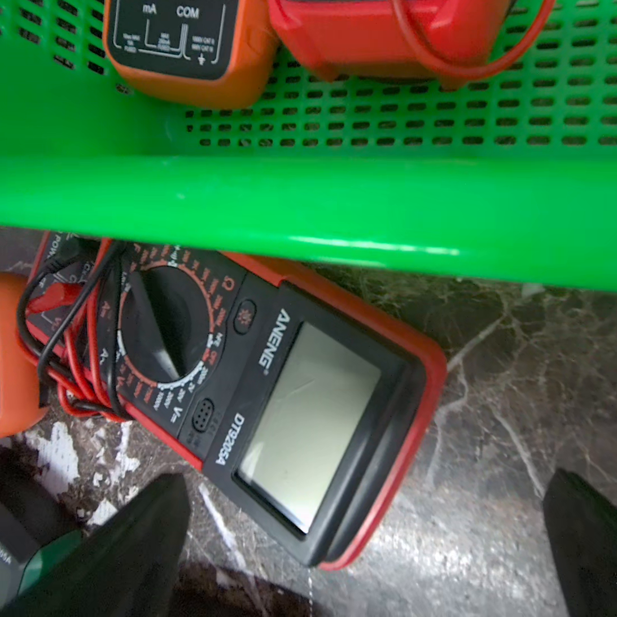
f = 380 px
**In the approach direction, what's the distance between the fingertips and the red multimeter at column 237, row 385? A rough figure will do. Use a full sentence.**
Along where the gripper points, the separation between its tips and the red multimeter at column 237, row 385 is 5 centimeters.

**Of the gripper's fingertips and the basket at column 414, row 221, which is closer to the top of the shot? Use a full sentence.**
The basket at column 414, row 221 is nearer the top of the shot than the gripper's fingertips.

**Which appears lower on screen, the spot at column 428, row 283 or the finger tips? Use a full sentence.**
The finger tips are lower in the picture.

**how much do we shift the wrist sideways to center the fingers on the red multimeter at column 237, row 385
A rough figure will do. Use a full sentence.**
The lateral offset of the red multimeter at column 237, row 385 from the gripper fingertips is 5 centimeters left.

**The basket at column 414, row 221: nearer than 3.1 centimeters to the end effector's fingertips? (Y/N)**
N.

